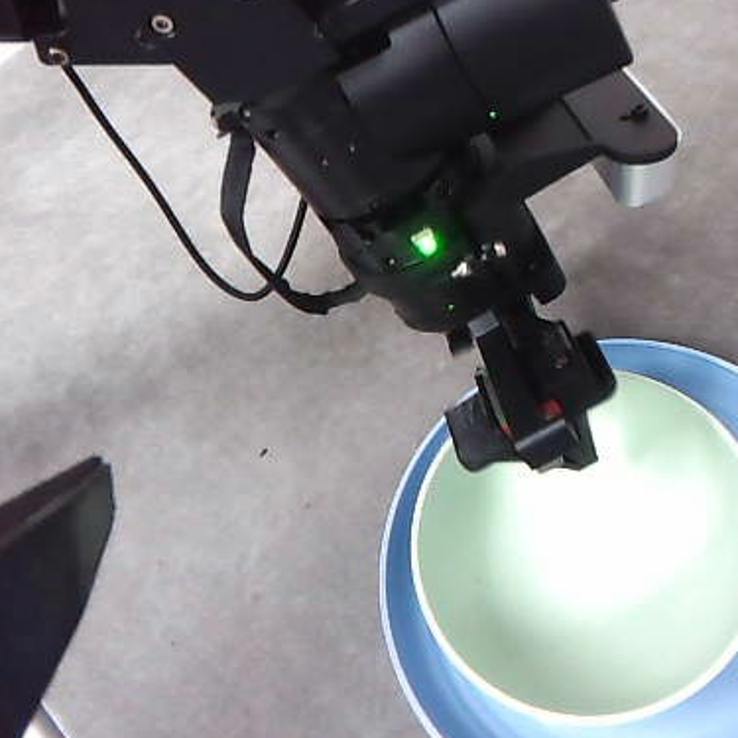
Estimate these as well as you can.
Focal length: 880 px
In gripper coordinates, the offset from the fingertips to the green bowl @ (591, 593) is 6 centimeters right, 19 centimeters down and 20 centimeters forward.
